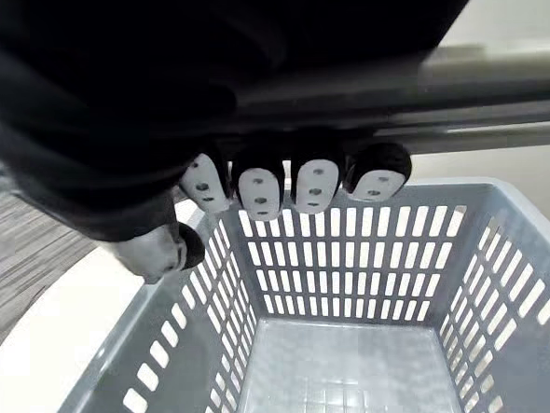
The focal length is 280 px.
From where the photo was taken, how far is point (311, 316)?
354 millimetres

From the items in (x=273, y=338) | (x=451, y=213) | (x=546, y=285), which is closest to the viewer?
(x=546, y=285)

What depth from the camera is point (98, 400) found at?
0.126 m

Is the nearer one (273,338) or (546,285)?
(546,285)

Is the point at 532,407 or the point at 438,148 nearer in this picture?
the point at 438,148

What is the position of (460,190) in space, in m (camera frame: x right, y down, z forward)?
(0.149, -0.012, 0.236)

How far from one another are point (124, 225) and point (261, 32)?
5.9cm

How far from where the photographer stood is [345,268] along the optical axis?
0.991 feet

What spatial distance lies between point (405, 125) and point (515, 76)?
24 mm

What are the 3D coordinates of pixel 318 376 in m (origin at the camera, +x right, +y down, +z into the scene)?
(0.048, 0.187, 0.303)

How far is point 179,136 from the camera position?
2.59 inches

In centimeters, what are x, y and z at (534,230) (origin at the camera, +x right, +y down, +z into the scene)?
(16.8, 1.6, 18.9)

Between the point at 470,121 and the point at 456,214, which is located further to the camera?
the point at 456,214

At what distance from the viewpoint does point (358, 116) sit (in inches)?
3.00

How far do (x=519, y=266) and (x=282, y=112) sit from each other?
221mm

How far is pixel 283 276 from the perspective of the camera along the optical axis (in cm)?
32.3

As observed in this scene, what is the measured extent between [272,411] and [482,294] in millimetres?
227

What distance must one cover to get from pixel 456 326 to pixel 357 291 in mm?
98

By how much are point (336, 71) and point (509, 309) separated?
23.7 centimetres

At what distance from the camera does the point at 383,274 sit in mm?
299

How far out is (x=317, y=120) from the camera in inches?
3.06

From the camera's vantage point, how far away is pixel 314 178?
0.284ft

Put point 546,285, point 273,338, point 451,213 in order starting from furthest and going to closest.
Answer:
1. point 273,338
2. point 451,213
3. point 546,285
